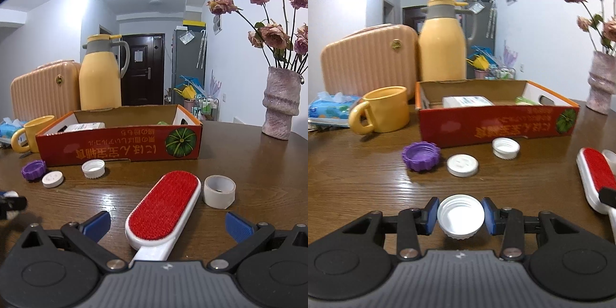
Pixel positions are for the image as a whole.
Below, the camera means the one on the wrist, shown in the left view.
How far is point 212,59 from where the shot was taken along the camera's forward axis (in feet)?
7.279

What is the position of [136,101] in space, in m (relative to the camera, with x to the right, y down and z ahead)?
(-0.492, -1.420, 4.662)

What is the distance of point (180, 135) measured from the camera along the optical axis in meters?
0.319

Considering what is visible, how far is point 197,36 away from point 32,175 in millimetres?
3164

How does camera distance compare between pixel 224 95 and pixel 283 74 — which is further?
pixel 224 95

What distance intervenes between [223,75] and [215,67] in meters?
0.402

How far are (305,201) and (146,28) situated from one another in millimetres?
4976

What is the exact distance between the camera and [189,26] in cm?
250.0

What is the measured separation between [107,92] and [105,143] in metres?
0.277

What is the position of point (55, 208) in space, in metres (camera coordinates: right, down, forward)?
(-0.145, 0.074, 0.217)

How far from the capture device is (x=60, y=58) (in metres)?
2.322

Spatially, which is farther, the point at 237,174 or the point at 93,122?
the point at 93,122

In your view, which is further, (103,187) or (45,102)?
(45,102)

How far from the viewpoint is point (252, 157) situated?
0.356 m

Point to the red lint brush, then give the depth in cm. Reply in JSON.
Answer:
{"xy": [164, 205], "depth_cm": 18.4}

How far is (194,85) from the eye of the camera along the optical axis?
2.361 m

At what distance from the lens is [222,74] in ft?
5.952

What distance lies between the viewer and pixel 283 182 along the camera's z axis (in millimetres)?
260
